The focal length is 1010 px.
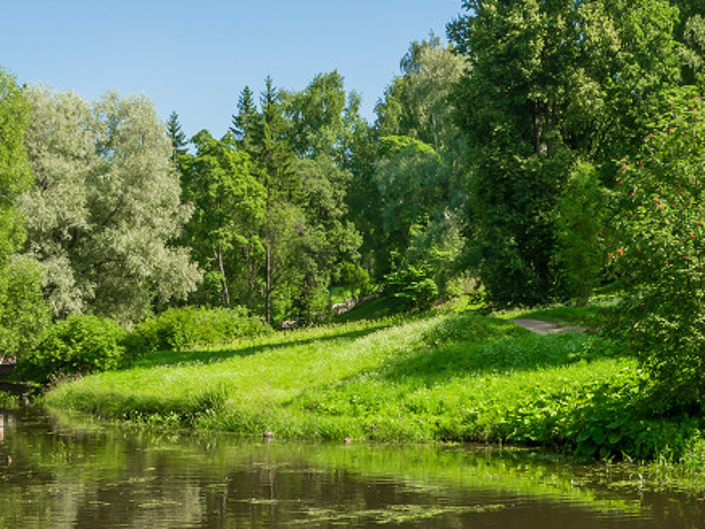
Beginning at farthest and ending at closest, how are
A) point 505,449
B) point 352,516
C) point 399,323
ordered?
point 399,323, point 505,449, point 352,516

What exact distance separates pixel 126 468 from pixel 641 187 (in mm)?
12278

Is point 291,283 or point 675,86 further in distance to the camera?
point 291,283

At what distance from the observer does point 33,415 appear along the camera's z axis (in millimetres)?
36609

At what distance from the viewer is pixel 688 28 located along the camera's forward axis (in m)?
37.6

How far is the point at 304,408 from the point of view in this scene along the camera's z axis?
27.6 metres

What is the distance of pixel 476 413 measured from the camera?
75.7 feet

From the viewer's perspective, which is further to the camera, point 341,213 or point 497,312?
point 341,213

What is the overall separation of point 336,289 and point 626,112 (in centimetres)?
3932

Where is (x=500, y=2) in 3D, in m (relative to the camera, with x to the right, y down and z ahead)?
(5.91, -10.23, 39.54)

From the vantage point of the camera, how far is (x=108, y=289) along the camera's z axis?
52.3 meters

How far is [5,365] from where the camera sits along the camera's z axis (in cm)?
4830

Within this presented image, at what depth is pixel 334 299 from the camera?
67457 mm

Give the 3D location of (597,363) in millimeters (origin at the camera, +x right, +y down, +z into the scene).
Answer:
(6125, 2469, 24431)

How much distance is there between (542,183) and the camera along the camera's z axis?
123 ft

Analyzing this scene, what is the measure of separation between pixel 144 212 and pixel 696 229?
38229mm

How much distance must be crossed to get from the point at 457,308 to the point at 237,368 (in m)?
14.9

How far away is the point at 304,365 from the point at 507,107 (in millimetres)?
13185

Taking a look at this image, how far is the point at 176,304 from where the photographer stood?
195 ft

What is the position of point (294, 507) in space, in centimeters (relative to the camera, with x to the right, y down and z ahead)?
(-86, 383, 1610)

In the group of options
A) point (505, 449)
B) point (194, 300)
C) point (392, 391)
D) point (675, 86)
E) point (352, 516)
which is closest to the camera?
point (352, 516)

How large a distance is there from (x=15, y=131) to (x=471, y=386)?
2547cm

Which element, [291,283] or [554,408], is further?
[291,283]
